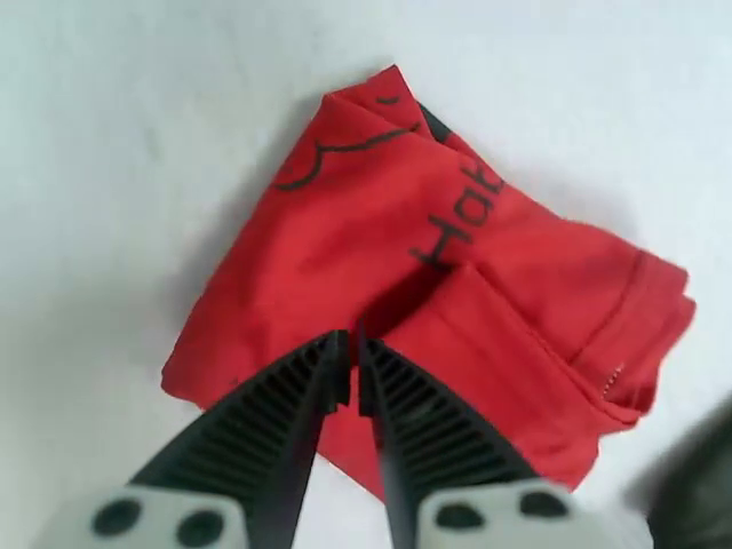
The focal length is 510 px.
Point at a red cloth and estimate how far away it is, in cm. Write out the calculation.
Pixel: (544, 319)
Opposite edges: (255, 213), (606, 432)
Apparent size = sqrt((606 - 255)^2 + (432 - 213)^2) = 414 px
Real size: about 15.0 cm
Depth = focal length * real size / apparent size = 510 * 15.0 / 414 = 18.5 cm
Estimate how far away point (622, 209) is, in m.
0.22
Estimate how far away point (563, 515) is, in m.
0.07
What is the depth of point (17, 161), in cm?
20.0
